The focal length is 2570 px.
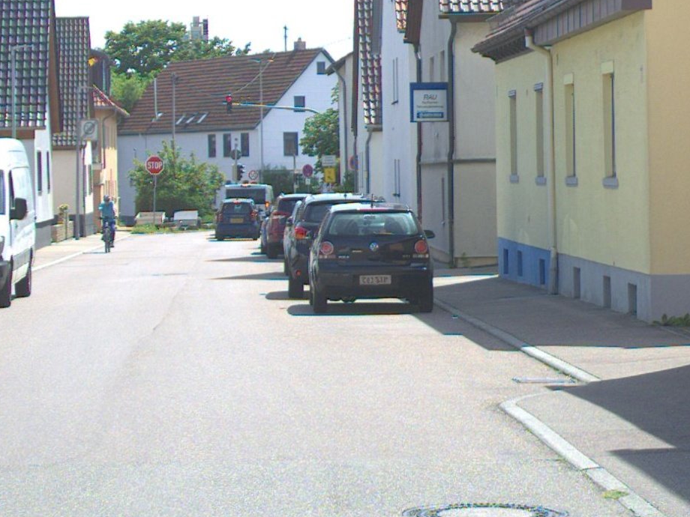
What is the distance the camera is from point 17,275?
38.2m

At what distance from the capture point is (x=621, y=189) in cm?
3171

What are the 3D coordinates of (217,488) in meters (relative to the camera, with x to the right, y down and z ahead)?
(-0.65, 1.18, 13.27)

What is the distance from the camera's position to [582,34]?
33465 millimetres

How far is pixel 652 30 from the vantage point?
28.9 metres

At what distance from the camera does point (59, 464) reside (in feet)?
48.0

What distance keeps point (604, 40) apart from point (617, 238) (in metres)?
2.66

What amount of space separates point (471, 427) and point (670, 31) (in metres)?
11.9

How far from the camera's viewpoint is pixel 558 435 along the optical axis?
16062mm

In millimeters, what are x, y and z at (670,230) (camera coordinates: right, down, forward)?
(3559, -305, 28004)

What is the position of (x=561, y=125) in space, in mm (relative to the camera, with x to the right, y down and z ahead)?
(3206, -1960, 37912)

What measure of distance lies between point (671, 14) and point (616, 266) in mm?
5395

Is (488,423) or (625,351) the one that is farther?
(625,351)

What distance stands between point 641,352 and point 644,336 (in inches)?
96.6

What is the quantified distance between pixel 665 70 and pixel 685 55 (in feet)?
1.01

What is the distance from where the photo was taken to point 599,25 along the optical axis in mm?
31565

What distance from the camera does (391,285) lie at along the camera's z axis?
1333 inches

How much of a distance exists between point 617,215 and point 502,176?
18.9m

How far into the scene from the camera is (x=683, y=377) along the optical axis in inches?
798
